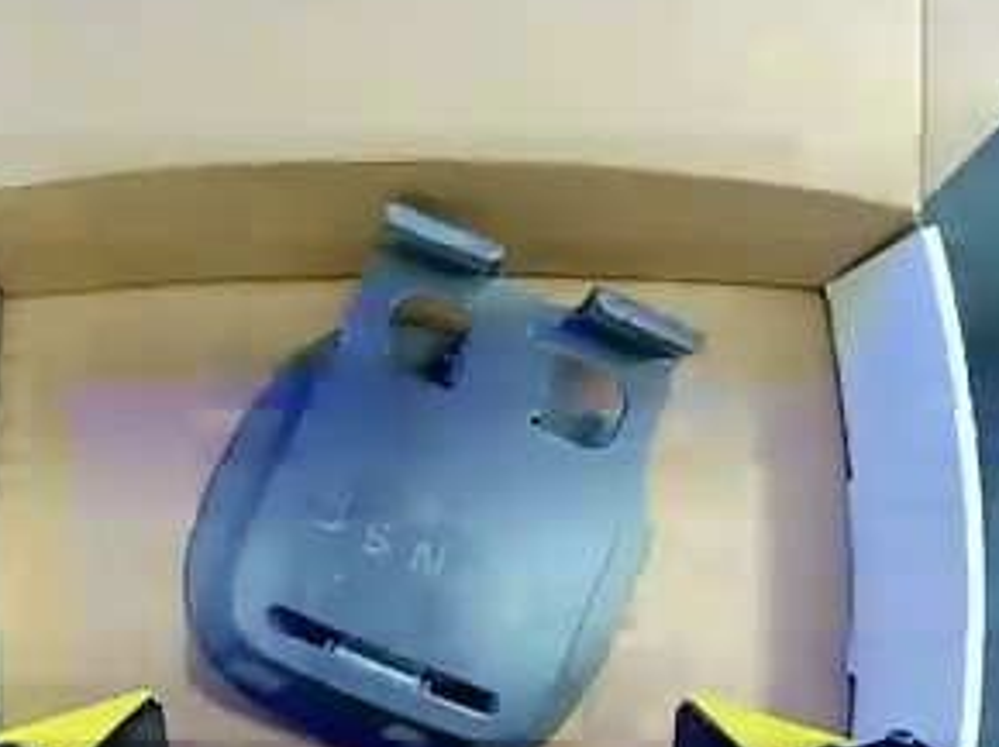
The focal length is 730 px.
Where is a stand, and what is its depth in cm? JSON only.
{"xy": [421, 514], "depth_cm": 11.4}
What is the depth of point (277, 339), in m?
0.137
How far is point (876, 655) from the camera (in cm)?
12.5
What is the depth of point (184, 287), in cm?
13.7
